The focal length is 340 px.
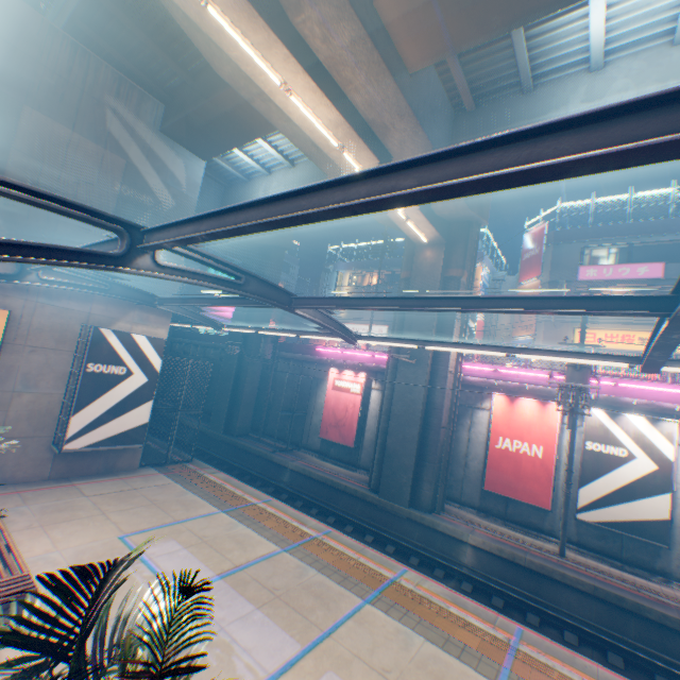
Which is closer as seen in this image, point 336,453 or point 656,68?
point 656,68

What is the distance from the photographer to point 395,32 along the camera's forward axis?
27.8ft

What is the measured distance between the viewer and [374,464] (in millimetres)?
16922

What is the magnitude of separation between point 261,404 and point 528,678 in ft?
69.7

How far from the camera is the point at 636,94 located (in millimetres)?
9164

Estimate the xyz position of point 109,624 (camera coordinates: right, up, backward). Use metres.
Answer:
(-4.29, -5.30, -6.34)

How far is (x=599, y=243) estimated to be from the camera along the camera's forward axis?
24.2 metres

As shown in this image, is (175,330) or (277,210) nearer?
(277,210)

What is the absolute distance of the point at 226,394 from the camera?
23906 millimetres

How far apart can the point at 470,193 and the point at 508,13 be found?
8508mm

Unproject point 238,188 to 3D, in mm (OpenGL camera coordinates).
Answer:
(-5899, 8802, -19766)

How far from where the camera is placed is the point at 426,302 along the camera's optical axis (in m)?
6.46

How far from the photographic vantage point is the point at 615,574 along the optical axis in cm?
1202

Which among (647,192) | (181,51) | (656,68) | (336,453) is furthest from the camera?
(647,192)

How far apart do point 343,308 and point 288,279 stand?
148 ft

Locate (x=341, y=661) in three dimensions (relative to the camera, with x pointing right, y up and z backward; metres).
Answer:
(0.03, -6.03, -6.38)

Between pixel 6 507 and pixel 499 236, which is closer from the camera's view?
pixel 6 507

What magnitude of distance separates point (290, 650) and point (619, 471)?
43.2 ft

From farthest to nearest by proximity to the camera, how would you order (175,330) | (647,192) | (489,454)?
(175,330) > (647,192) > (489,454)

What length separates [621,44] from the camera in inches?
364

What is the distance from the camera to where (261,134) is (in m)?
13.1

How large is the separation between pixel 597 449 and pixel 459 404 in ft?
18.8

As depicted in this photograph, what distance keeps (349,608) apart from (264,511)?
5279 millimetres
